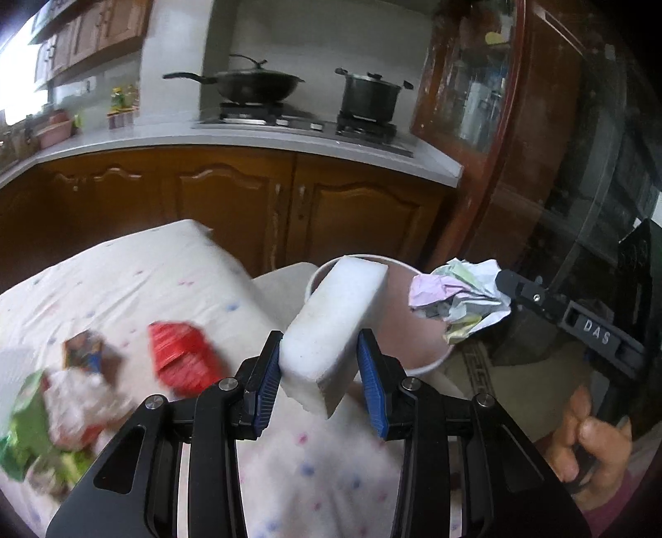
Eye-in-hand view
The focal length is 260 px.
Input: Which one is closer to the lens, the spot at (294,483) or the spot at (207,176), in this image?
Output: the spot at (294,483)
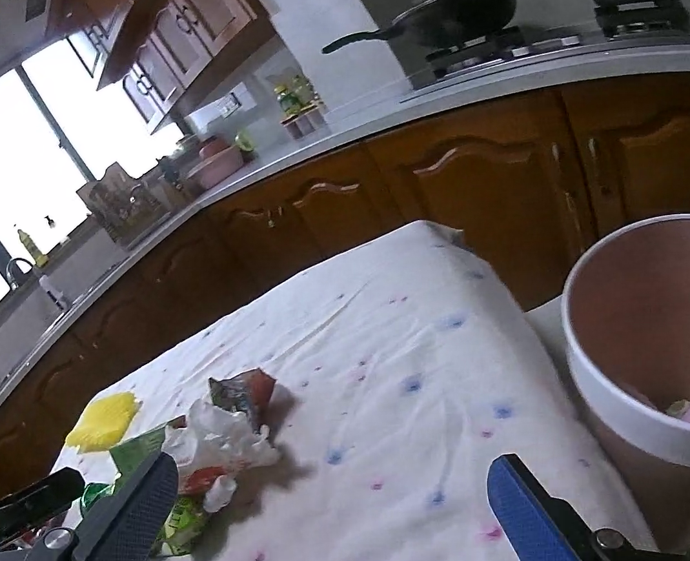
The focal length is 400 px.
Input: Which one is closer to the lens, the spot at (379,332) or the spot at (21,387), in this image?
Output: the spot at (379,332)
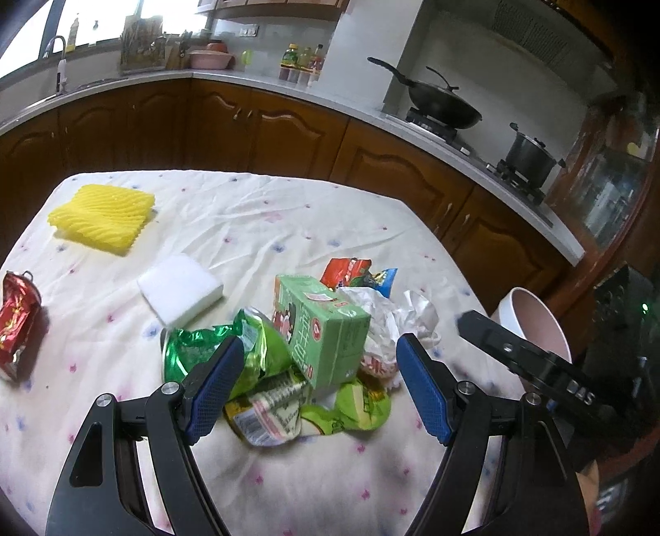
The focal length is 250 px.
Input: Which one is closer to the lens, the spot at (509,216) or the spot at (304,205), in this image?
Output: the spot at (304,205)
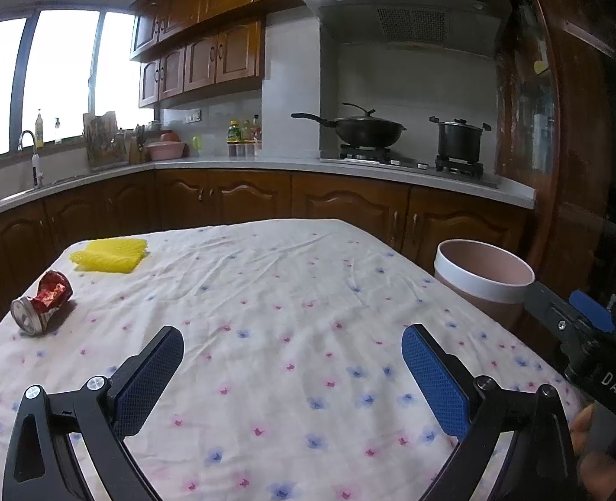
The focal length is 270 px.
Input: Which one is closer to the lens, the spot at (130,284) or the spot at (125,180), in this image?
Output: the spot at (130,284)
